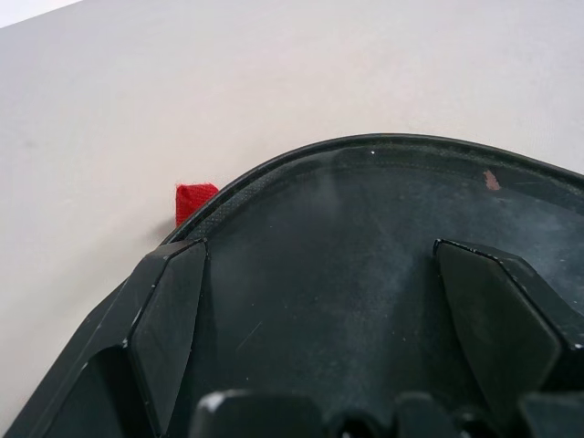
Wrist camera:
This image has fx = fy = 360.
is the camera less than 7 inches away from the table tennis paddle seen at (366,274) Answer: yes
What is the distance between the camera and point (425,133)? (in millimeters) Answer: 153 millimeters
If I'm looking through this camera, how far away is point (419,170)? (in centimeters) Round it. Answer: 12 centimeters
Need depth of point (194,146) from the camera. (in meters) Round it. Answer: 0.15 meters
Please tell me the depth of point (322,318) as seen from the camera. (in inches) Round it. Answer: 4 inches
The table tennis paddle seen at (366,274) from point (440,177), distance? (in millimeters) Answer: 46 millimeters
